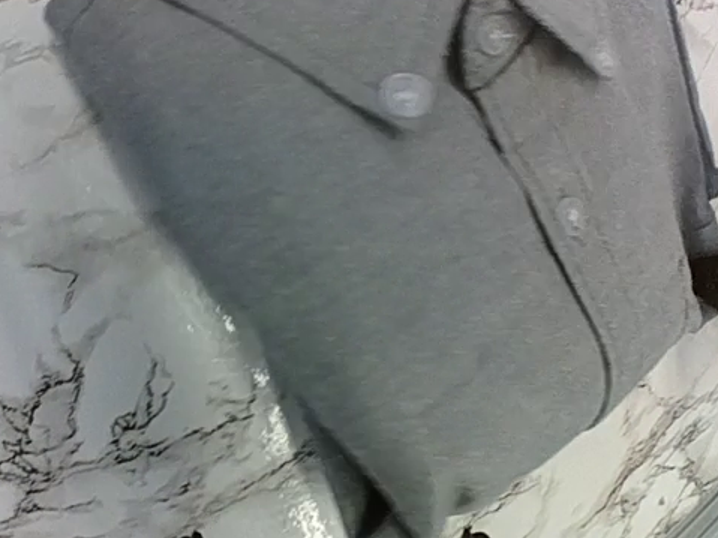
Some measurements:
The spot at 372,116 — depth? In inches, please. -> Approx. 4.3 in
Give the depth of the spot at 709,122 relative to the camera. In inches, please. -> Approx. 9.7 in
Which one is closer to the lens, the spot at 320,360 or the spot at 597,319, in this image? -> The spot at 320,360
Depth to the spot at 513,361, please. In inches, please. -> Approx. 5.0 in
